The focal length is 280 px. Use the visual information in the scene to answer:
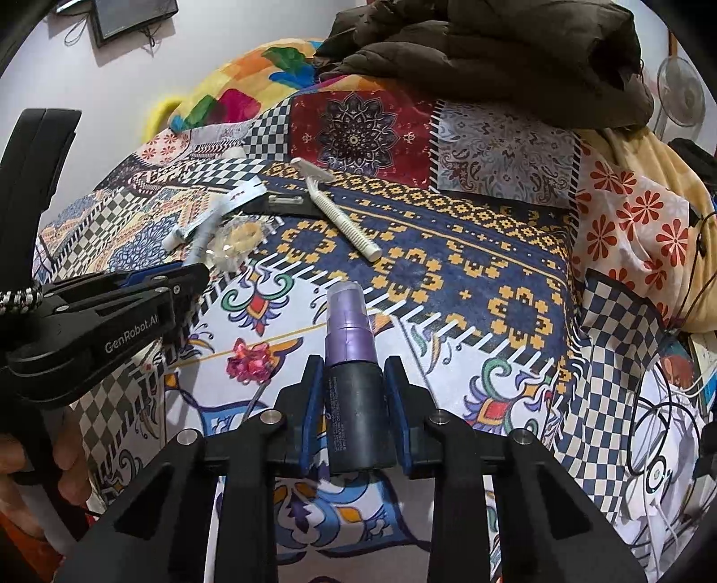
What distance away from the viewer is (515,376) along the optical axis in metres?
0.114

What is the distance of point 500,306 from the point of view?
13.8 cm

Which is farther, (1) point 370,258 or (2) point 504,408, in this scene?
(1) point 370,258

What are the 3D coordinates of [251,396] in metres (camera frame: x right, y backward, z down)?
(-0.049, -0.125, 0.050)

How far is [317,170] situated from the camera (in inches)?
7.81

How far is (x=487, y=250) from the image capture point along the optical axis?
0.528 feet

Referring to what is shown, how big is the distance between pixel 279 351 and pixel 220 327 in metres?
0.043

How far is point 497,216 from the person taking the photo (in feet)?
0.588

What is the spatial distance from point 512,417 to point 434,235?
4.75 inches

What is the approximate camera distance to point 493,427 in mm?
103

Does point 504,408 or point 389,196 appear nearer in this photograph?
point 504,408

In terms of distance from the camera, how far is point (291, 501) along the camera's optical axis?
9.5 centimetres

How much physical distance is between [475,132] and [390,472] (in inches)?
11.21

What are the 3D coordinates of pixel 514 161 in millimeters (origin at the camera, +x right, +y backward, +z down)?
(157, -208, -129)

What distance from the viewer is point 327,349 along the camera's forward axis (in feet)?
0.396

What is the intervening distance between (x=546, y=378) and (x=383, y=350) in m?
0.088

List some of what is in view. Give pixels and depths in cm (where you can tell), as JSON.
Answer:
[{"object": "crumpled clear wrapper", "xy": [237, 242]}, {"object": "brown jacket", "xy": [493, 54]}, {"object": "white razor", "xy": [336, 210], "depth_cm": 18.1}, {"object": "patchwork-covered bed", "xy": [493, 268], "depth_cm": 15.3}, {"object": "pink foil wrapper", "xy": [251, 361], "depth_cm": 13.6}, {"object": "white tube", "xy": [210, 220], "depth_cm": 20.2}]

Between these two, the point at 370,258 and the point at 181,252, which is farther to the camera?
the point at 181,252
